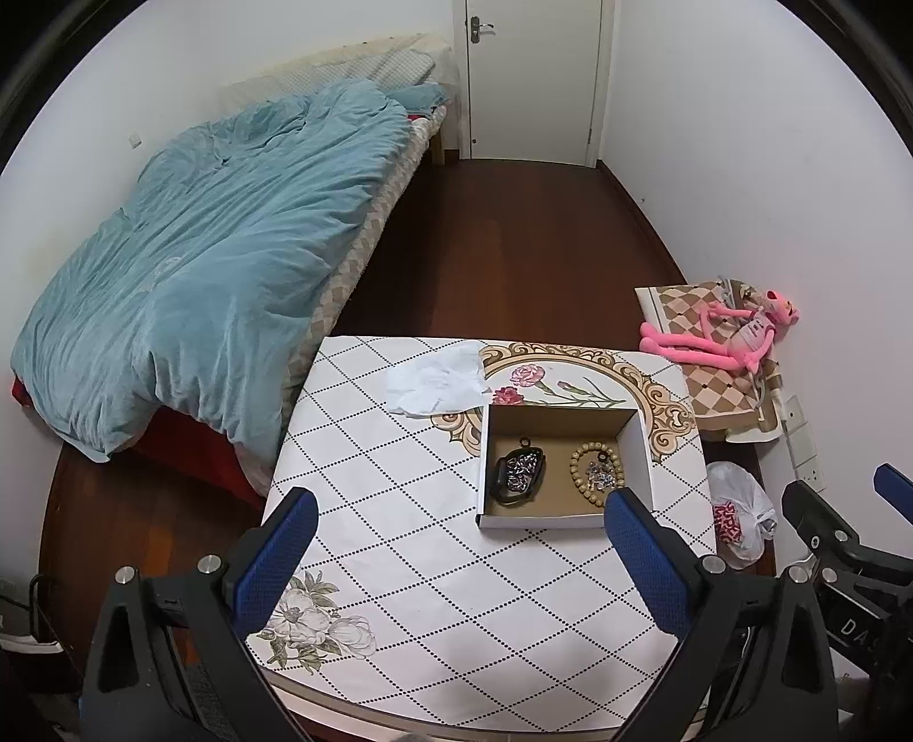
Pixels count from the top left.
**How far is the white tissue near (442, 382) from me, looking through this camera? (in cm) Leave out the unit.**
46

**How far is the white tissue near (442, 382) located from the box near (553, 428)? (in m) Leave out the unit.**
0.16

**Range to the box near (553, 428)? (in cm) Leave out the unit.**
40

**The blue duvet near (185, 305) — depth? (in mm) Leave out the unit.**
354

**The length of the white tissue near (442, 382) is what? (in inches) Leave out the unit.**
5

